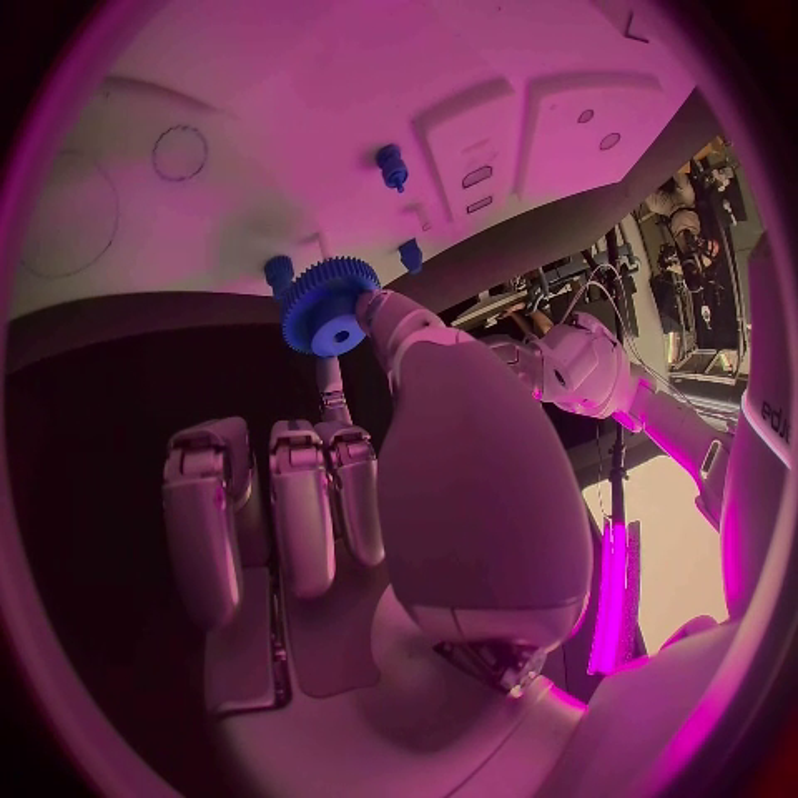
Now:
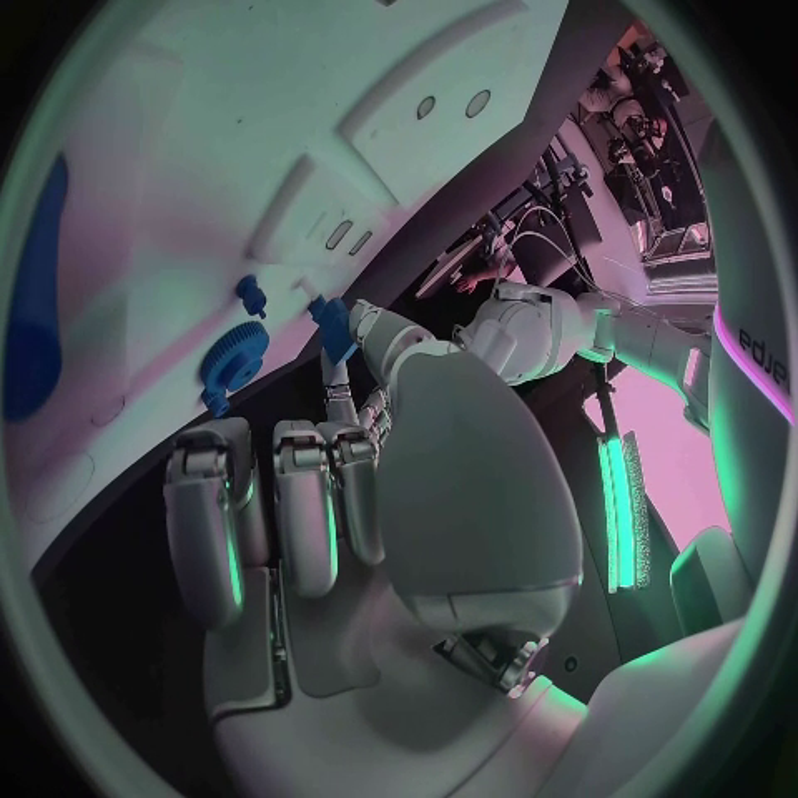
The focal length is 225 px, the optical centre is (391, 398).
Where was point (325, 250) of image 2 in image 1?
[462, 182]
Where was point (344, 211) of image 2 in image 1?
[496, 157]
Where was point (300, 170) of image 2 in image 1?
[503, 86]
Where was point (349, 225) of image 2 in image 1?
[489, 175]
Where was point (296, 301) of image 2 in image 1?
[402, 226]
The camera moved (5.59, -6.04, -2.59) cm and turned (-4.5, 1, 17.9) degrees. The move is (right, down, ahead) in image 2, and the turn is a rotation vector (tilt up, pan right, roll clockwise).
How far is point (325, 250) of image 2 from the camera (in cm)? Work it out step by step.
Same point in image 1: (462, 182)
Lens distortion: too large to triangulate
Depth by eye ≈ 14.9 cm
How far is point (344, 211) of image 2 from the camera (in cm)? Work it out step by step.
Same point in image 1: (496, 157)
Lens distortion: too large to triangulate
Depth by eye ≈ 12.7 cm
